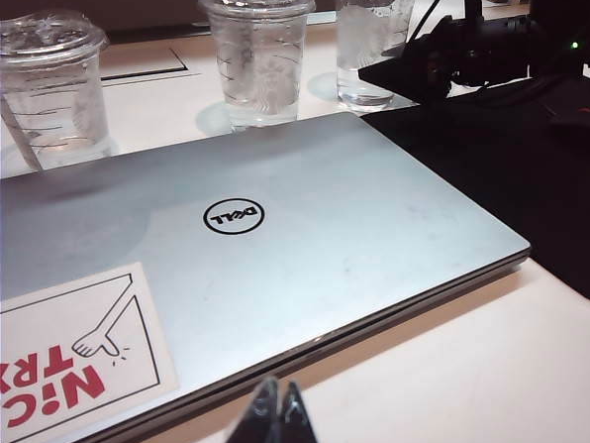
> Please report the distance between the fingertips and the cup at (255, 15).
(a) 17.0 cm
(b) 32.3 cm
(b)
